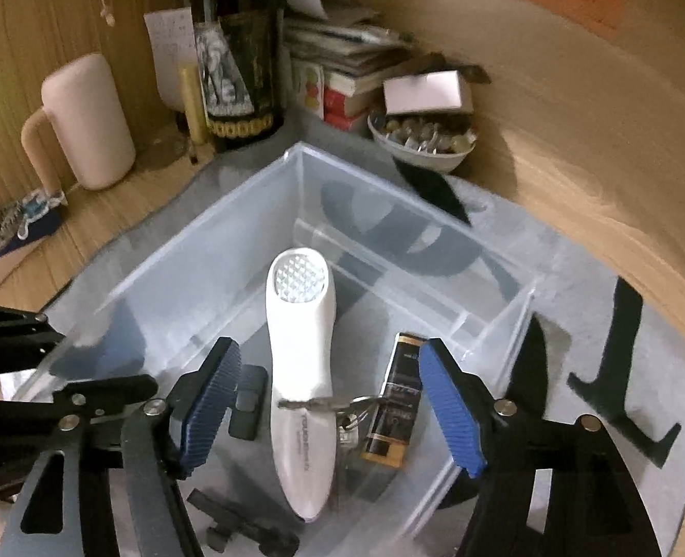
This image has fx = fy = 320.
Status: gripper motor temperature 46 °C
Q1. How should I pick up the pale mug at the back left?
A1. By its handle, keeping it upright.

Q2. The point at 316,406 is less than 3 inches from camera, true?
A2. no

Q3. How do the surface at 248,438 and the point at 236,43 compare, which is closer to the camera?
A3. surface at 248,438

Q4. Does the surface at 251,485 fall at a range of less than 10 inches from the camera?
A4. yes

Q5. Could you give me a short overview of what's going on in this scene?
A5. A gripper with blue ridged pads reaches over a clear plastic bin holding a white handheld device, a black-and-gold item and a few small dark objects. The bin sits on a grey cloth with black shapes on it. Behind it are a pale mug, a stack of papers and books, and a bowl of small items against a wooden surface.

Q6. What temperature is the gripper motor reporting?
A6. The gripper motor is reporting 46 °C.

Q7. The small black-and-gold box at 396,408 — depth, in inches? Just the number.
A7. 6.3

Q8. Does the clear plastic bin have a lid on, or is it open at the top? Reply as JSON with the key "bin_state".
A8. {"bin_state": "open"}

